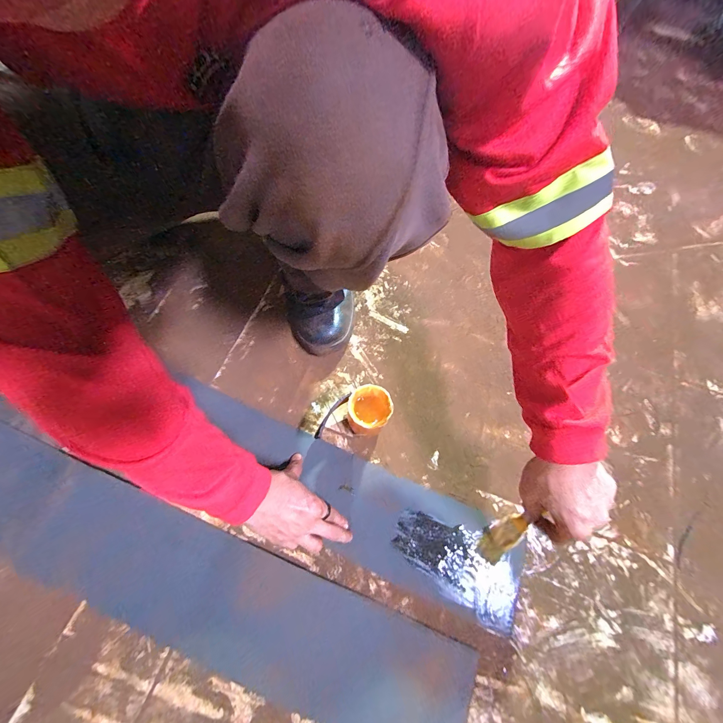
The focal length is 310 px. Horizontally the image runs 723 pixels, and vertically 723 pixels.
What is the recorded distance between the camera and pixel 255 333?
0.53 meters

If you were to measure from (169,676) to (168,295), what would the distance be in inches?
21.17

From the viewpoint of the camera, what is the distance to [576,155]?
8.06 inches

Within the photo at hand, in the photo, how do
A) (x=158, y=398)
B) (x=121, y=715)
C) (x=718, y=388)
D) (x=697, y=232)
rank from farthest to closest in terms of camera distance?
1. (x=697, y=232)
2. (x=718, y=388)
3. (x=121, y=715)
4. (x=158, y=398)

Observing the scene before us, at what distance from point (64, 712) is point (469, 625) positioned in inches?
18.83

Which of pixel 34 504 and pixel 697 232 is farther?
pixel 697 232

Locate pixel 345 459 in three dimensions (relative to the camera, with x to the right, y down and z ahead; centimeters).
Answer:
(-2.5, 14.6, 45.7)

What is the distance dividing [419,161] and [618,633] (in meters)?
0.60

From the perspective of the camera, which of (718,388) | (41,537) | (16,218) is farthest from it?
(718,388)

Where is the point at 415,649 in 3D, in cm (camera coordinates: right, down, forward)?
(6.6, 35.4, 37.6)

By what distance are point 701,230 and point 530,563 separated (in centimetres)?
80.7

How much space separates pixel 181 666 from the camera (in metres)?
0.37

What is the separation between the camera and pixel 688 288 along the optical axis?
0.62m

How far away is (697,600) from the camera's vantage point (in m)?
0.41

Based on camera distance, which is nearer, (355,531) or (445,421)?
(355,531)

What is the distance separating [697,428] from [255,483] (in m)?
0.69

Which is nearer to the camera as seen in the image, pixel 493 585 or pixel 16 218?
pixel 16 218

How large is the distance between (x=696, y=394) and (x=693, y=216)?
460 millimetres

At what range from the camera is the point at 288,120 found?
14.5 cm

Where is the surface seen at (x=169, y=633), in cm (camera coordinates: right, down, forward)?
(-24.0, 33.8, 38.0)

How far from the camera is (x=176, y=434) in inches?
9.96

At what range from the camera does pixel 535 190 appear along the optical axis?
229 millimetres

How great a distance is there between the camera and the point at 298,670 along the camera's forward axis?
380mm
